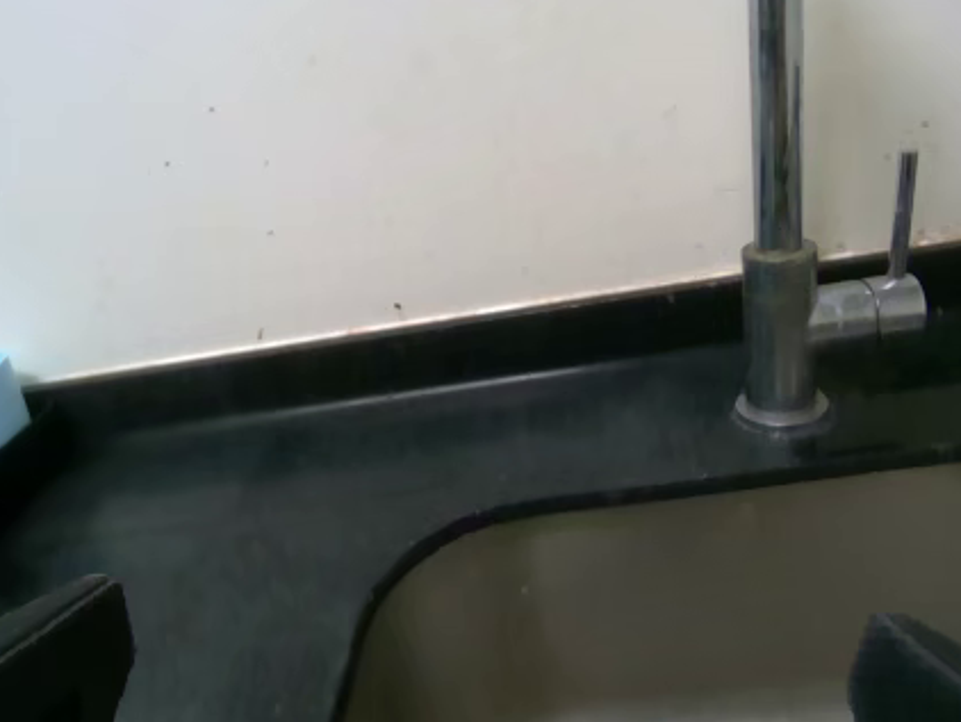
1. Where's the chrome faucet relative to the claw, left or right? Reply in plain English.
Right, judging by the image.
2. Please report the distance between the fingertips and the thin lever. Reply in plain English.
approx 37.5 cm
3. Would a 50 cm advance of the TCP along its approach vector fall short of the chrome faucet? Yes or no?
no
